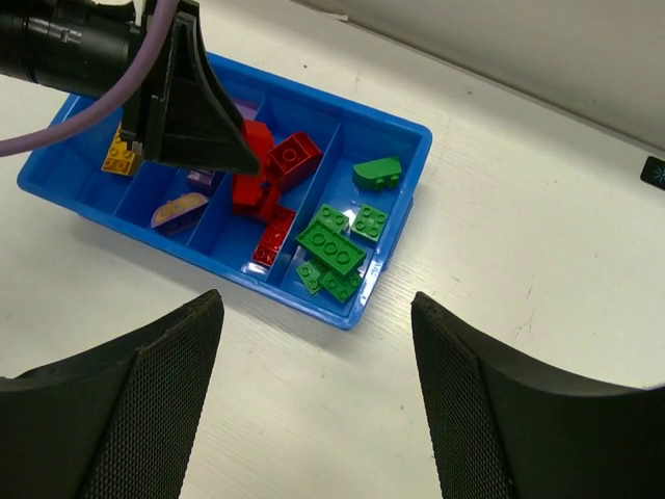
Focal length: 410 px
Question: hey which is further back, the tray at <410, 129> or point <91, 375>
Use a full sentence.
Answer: Measured from the camera, the farther of the tray at <410, 129> and point <91, 375> is the tray at <410, 129>.

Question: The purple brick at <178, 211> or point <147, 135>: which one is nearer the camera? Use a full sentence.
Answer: Between the purple brick at <178, 211> and point <147, 135>, the one more in the foreground is point <147, 135>.

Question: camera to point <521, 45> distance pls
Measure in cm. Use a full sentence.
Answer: The estimated depth of point <521, 45> from the camera is 43.2 centimetres.

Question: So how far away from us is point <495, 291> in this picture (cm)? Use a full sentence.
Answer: The depth at point <495, 291> is 41.7 centimetres.

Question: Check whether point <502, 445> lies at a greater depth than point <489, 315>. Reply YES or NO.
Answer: NO

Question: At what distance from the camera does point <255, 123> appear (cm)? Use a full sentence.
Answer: In this image, the depth of point <255, 123> is roughly 34.6 centimetres.

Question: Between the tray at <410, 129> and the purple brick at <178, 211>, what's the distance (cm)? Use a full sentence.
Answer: Going straight from the tray at <410, 129> to the purple brick at <178, 211> covers 24.3 centimetres.

